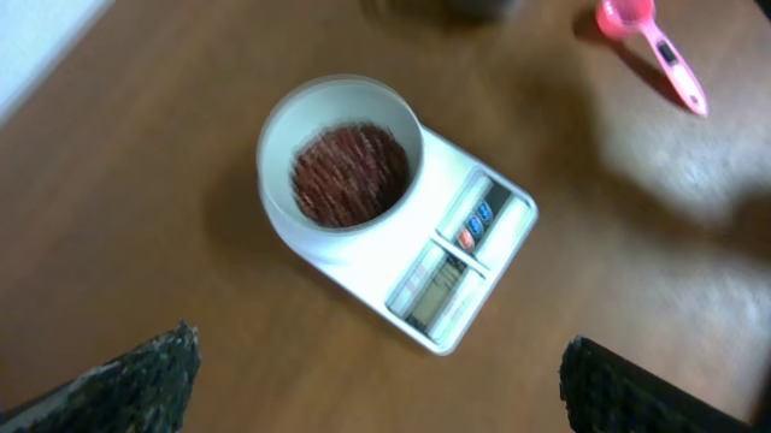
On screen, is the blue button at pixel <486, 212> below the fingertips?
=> No.
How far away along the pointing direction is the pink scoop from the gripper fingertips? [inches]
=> 13.9 inches.
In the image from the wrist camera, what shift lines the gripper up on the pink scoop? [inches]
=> 9.4 inches right, then 3.2 inches up.
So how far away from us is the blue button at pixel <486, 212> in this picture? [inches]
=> 13.1 inches.
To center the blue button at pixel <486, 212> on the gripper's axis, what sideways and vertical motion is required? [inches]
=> 3.3 inches right, then 2.8 inches down.
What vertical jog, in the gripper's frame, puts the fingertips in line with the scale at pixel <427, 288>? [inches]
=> 4.7 inches down.
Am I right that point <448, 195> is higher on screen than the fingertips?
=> Yes.
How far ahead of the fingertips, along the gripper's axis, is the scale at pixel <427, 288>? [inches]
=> 7.5 inches.
